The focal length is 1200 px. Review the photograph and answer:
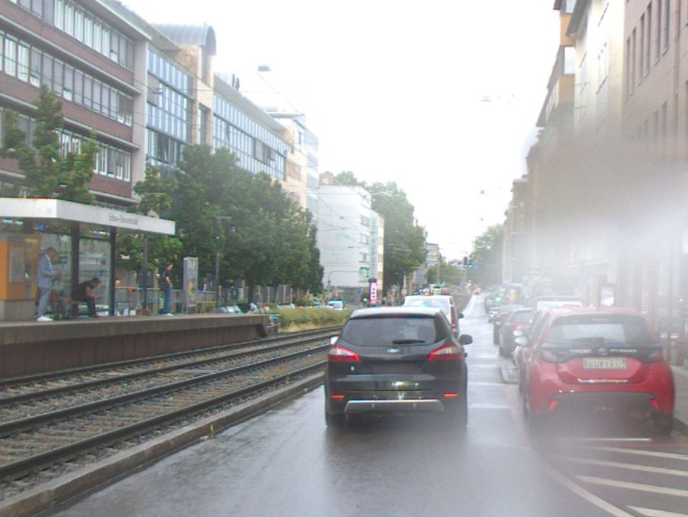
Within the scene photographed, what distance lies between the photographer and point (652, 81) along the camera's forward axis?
112 feet

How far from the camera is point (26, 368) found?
2765 centimetres

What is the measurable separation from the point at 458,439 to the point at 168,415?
6678mm

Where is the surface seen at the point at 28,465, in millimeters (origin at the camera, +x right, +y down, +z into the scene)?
(-3428, 2161, 13539)

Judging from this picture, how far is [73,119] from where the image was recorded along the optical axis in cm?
6567

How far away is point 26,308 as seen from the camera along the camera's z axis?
3115cm

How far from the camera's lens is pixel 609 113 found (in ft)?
146

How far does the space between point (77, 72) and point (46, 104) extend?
1325cm

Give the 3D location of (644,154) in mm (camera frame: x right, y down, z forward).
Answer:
(9046, -3011, 35457)

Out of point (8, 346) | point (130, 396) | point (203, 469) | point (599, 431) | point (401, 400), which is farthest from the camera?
point (8, 346)

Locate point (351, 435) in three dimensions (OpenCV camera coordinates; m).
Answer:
(0.09, 2.01, 14.25)

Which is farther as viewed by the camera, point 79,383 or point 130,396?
point 79,383

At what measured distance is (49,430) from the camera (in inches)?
654

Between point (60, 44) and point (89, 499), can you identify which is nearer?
point (89, 499)

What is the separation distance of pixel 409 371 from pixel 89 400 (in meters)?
8.77

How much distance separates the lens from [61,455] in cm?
1290

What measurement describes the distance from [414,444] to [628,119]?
92.6 feet

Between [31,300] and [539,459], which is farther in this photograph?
[31,300]

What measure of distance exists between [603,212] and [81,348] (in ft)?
78.3

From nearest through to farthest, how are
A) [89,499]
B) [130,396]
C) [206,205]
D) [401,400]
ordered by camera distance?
[89,499] → [401,400] → [130,396] → [206,205]

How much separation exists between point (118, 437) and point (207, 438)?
3.78 ft

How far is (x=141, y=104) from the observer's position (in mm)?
76408

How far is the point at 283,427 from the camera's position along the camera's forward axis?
14.2m
